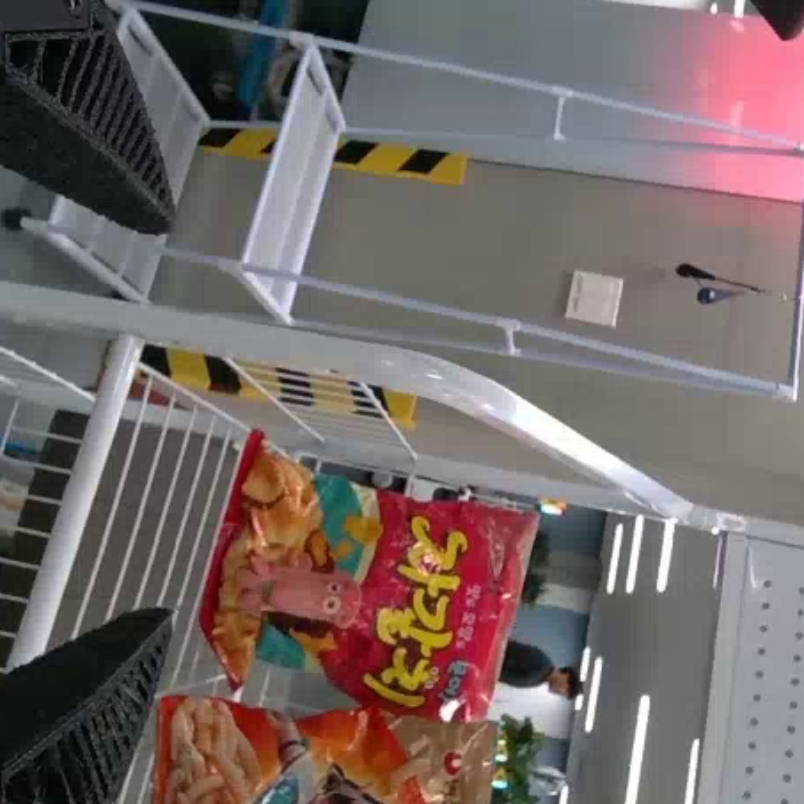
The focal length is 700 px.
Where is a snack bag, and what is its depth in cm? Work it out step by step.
Pixel: (249, 776)
Endpoints: (156, 772), (489, 795)
Size in the image = √((489 − 156)² + (795 − 772)²) = 334 px
Real size ≈ 20.4 cm
Distance = focal length × real size / size in the image = 700 × 20.4 / 334 = 42.8 cm
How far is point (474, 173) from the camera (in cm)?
177.3
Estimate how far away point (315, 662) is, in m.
0.463
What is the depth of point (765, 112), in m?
1.765
